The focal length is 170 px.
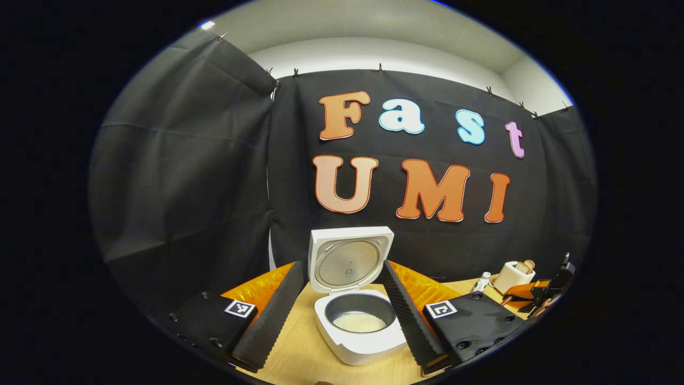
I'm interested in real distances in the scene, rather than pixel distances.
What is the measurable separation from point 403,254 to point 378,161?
0.551 m

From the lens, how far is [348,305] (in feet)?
1.495

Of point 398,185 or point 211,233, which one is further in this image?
point 398,185

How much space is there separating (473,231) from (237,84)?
1512 mm

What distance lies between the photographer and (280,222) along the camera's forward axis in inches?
36.74

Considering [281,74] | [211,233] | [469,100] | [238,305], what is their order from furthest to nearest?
[281,74]
[469,100]
[211,233]
[238,305]

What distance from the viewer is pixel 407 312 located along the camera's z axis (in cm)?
7.5

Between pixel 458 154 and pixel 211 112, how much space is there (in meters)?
1.174

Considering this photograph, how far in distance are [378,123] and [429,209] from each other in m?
0.546

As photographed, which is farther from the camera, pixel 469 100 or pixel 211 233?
pixel 469 100

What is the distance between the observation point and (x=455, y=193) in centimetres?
71.8

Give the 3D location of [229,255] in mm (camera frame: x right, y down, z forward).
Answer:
(-520, 314, 604)

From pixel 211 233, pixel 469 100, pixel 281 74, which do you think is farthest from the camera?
pixel 281 74

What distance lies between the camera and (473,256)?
0.701 m

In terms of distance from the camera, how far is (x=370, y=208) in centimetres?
81.5

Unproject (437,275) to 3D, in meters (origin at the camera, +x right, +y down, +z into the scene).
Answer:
(0.526, 0.511, 0.748)

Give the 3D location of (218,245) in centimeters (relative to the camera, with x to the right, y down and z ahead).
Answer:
(-53.2, 24.7, 55.3)

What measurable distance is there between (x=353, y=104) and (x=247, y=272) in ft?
3.789

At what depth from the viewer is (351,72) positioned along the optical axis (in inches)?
31.24

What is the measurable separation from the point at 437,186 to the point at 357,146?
0.457 metres

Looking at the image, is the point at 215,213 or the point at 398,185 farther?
the point at 398,185

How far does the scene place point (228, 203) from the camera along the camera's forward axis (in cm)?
63.0

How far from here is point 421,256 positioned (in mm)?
768
